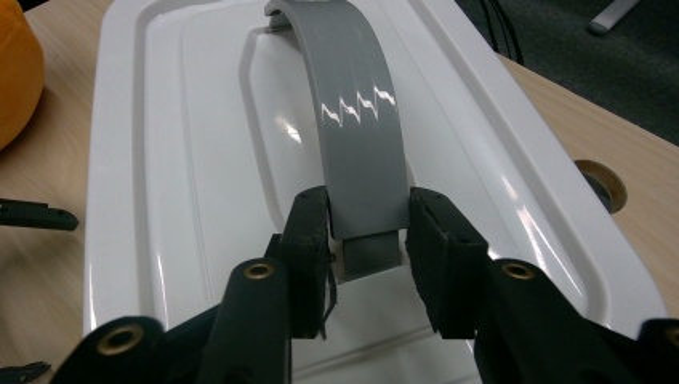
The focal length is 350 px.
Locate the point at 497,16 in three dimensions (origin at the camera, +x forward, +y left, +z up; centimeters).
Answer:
(136.0, -62.3, 68.9)

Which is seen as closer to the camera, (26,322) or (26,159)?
(26,322)

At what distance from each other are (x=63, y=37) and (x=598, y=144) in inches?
20.73

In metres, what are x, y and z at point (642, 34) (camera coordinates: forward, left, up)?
(1.315, -1.154, 0.598)

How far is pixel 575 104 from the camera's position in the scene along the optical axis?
0.317 metres

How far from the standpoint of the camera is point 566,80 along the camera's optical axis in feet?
3.961

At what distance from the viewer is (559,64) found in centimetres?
124.5

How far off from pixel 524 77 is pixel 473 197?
181 millimetres

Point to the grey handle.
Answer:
[357,135]

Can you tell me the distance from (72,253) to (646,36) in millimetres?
1835

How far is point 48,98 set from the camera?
12.59 inches

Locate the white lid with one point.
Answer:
[162,160]

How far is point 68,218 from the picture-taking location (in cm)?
22.9

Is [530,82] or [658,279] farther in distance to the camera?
[530,82]

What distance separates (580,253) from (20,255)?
372mm

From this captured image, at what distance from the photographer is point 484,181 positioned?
23.4 cm

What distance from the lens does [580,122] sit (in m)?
0.307

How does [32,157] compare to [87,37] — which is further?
[87,37]

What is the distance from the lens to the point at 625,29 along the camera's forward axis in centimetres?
133.1
